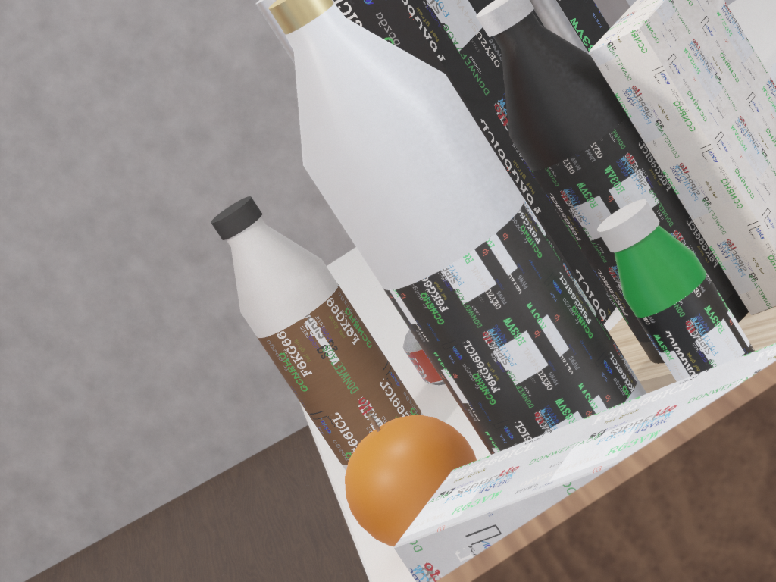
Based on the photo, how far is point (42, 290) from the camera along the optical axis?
205.72 inches

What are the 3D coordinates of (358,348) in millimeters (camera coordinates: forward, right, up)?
(1720, -18, -36)

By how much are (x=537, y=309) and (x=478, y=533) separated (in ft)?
0.475

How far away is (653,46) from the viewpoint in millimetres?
1490

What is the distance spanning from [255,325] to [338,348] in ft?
0.179

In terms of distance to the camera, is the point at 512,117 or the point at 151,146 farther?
the point at 151,146

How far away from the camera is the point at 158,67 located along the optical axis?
5048mm

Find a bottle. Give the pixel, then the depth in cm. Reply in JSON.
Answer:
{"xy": [671, 294], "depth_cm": 142.1}

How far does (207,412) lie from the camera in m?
5.260

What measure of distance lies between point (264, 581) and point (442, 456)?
9.851 ft

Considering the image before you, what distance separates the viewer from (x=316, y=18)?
1406mm

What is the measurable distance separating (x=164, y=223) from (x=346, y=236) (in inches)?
13.62

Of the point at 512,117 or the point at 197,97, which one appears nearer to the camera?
the point at 512,117

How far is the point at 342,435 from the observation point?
1728mm

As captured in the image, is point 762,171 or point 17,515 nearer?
point 762,171

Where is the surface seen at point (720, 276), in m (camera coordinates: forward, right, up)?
(1.545, 0.187, 0.008)

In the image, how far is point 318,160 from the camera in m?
1.409

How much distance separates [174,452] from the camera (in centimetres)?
529.7
